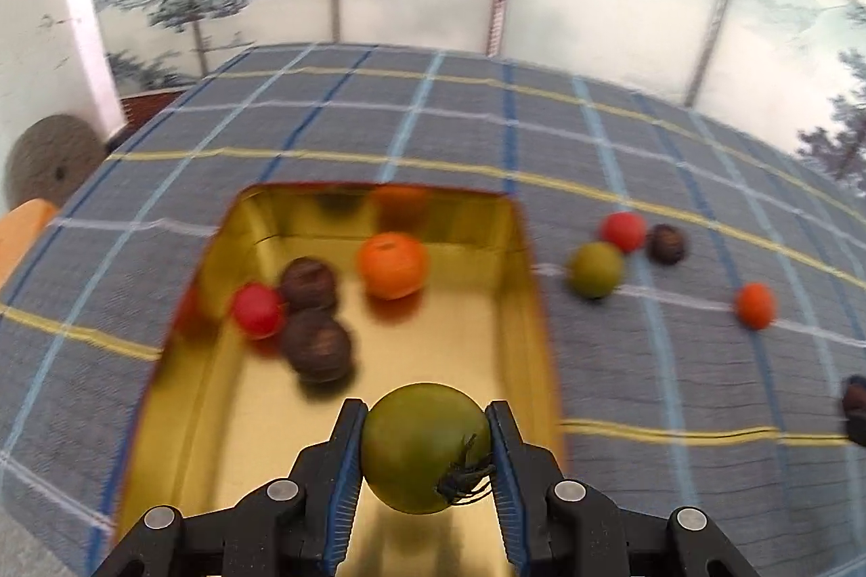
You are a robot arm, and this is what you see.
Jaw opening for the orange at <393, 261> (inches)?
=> Close to 1.6 inches.
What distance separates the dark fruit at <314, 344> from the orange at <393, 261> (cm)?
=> Somewhere around 6.6 centimetres.
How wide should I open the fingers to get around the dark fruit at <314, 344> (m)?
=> 0.033 metres wide.
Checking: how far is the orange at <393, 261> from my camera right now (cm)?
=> Its depth is about 23.3 centimetres.
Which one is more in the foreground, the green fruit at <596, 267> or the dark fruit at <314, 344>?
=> The nearer one is the dark fruit.
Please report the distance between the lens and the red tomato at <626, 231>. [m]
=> Somewhere near 0.278 metres.
